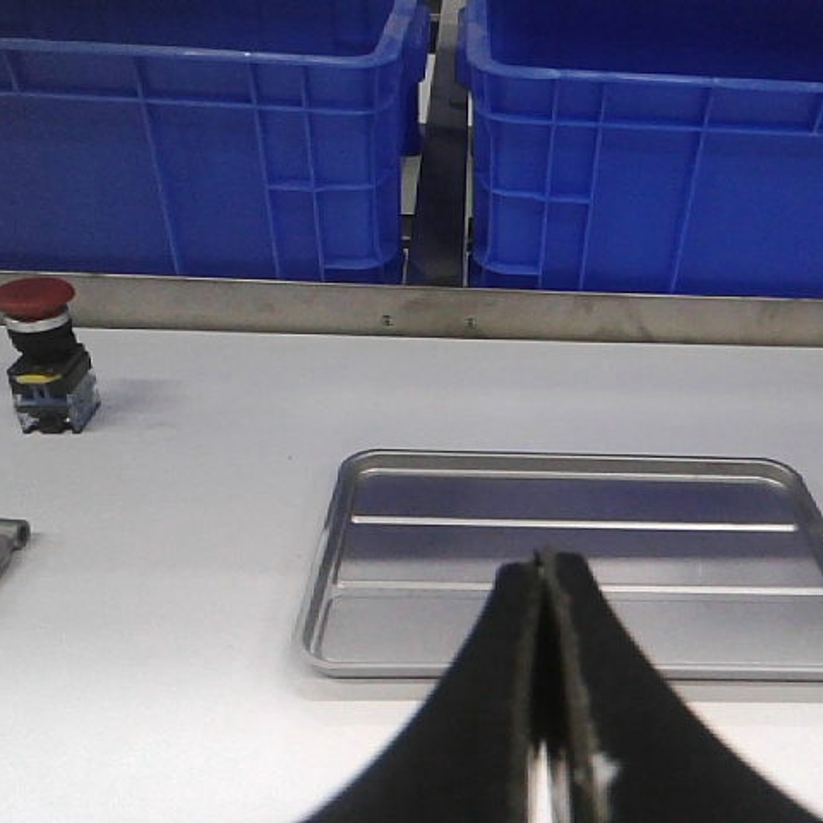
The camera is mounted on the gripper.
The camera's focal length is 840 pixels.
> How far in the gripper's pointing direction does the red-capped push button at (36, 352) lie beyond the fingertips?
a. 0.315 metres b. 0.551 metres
a
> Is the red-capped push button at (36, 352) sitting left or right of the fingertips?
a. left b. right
a
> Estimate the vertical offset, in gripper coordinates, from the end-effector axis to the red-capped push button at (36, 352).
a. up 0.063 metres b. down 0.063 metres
b
